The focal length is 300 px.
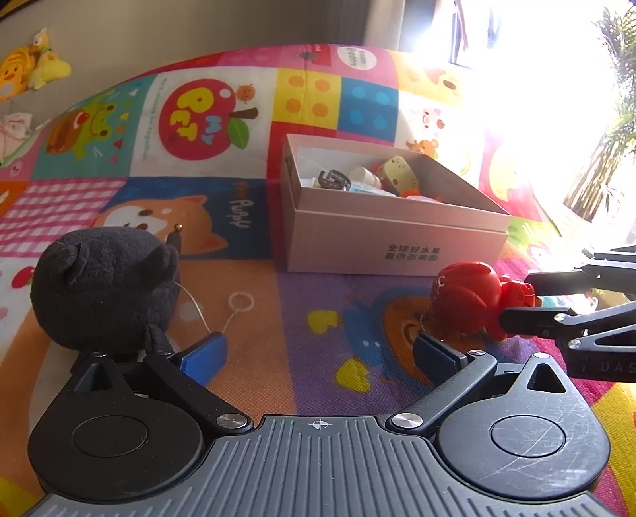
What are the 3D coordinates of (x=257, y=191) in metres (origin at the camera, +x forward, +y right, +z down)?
(0.351, -0.075, -0.086)

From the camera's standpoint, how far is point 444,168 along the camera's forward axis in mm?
334

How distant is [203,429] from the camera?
62 mm

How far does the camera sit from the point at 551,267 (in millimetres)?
419

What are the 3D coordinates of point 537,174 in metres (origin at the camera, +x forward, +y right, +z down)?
(0.542, 0.518, -0.206)

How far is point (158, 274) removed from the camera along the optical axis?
0.120 m

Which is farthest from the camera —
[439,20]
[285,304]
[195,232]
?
[439,20]

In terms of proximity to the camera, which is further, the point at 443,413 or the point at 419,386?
the point at 419,386

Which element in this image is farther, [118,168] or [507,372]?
[118,168]

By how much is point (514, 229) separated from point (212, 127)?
55.1 cm

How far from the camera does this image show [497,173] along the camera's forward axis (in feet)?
1.675

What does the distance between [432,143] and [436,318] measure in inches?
14.73

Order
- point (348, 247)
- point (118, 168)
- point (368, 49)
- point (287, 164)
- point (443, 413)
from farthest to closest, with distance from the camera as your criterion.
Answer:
point (368, 49), point (118, 168), point (287, 164), point (348, 247), point (443, 413)

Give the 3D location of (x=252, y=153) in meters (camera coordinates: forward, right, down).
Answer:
(0.393, -0.093, -0.153)

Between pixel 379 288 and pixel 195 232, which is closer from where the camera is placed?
pixel 379 288

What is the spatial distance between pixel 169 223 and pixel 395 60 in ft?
1.543

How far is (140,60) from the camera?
0.827 m

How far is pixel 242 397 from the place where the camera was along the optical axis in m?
0.137

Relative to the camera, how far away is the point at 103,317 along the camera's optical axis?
107 mm

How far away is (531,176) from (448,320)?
0.584 meters

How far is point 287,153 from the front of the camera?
297 mm

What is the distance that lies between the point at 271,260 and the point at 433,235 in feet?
0.429

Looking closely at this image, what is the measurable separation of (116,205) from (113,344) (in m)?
0.236
